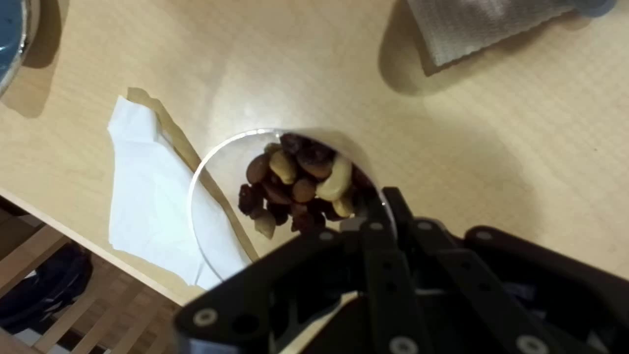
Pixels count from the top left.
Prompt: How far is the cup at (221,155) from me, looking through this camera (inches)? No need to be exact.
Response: Its depth is about 13 in.

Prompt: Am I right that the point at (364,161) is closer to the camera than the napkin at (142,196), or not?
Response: Yes.

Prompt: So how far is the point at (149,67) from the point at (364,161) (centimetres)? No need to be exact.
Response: Approximately 20 cm.

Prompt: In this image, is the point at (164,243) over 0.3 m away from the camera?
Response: Yes.

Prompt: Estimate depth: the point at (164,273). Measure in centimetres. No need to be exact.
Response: Roughly 42 cm.

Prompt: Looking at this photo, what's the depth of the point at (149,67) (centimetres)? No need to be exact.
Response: Approximately 31 cm.

